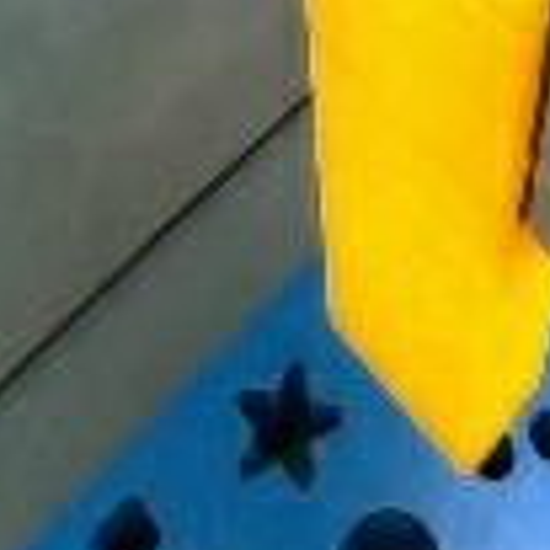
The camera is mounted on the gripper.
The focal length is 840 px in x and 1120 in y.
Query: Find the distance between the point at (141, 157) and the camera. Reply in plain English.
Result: Maybe 46.2 centimetres.
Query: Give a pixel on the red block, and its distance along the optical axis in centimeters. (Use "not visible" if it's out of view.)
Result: not visible
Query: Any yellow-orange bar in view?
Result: yes
